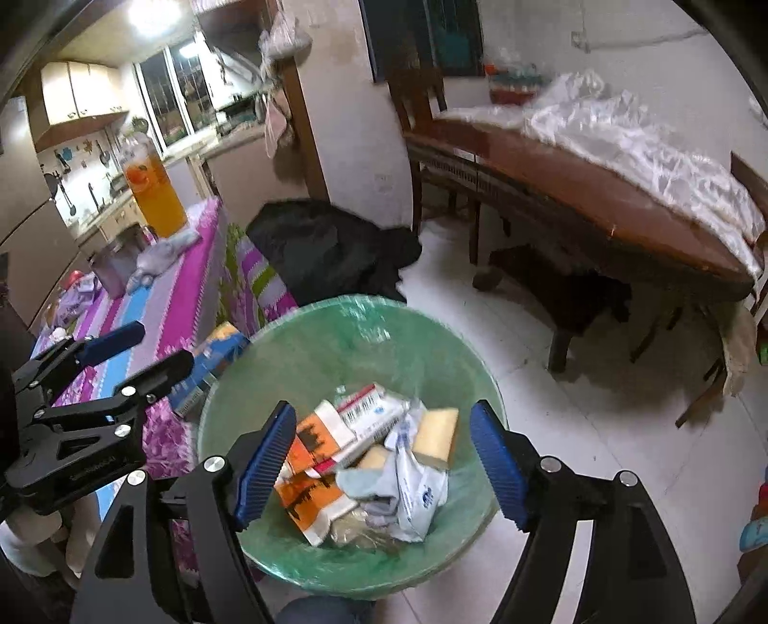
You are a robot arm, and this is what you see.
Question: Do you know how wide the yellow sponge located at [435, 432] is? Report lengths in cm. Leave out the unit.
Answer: 3.0

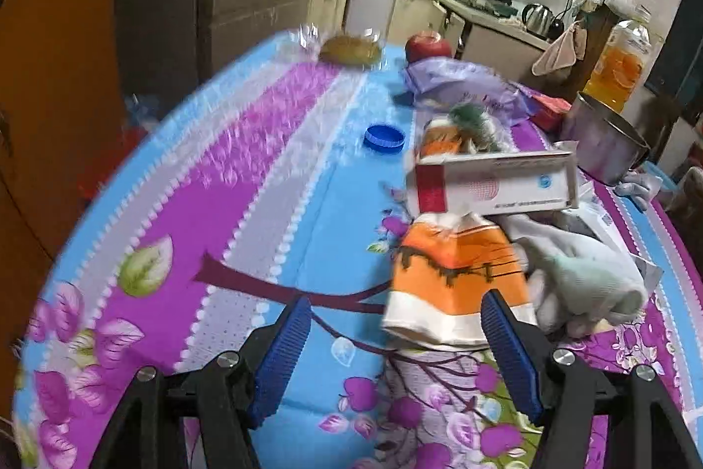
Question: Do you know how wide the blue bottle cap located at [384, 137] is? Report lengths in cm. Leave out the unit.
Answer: 4.0

